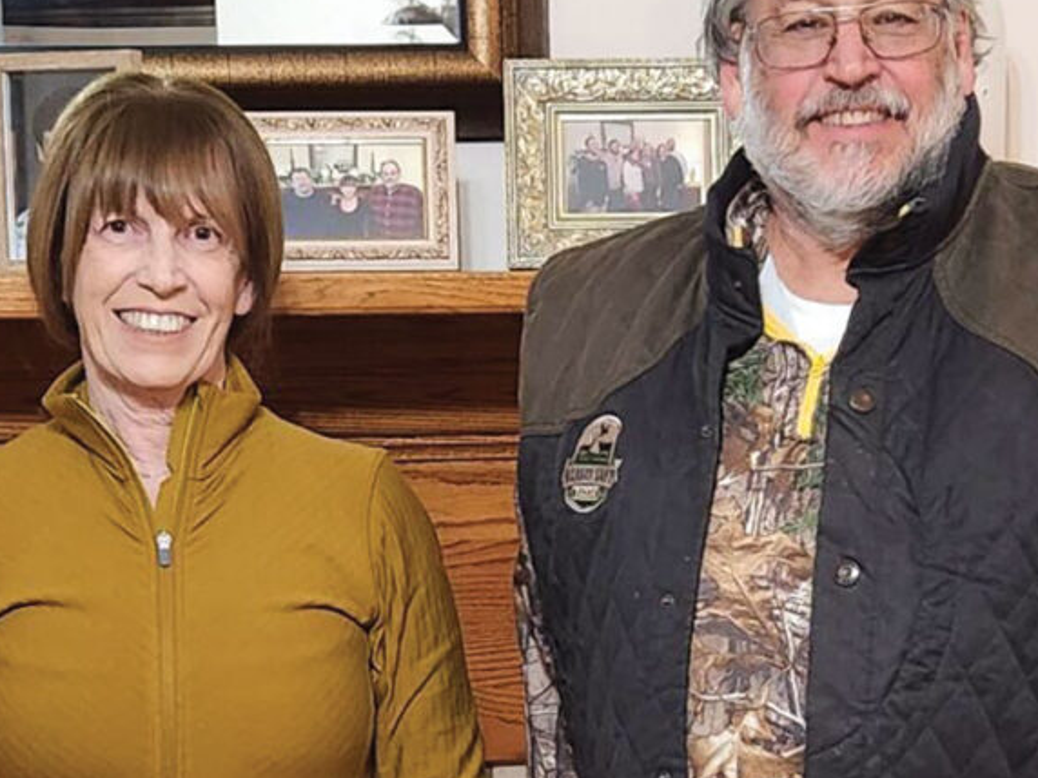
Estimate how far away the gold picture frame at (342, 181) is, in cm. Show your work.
Edges: (250, 118), (453, 118)
Actual span ~ 21.3 cm
Apparent span = 453 - 250 = 203 px
Focal length ~ 1510 px
Distance from the camera = focal length * actual span / apparent span = 1510 * 21.3 / 203 = 158.4 cm
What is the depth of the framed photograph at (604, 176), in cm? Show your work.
Edges: (505, 145), (733, 145)
Actual span ~ 24.0 cm
Apparent span = 733 - 505 = 228 px
Distance from the camera = focal length * actual span / apparent span = 1510 * 24.0 / 228 = 158.9 cm
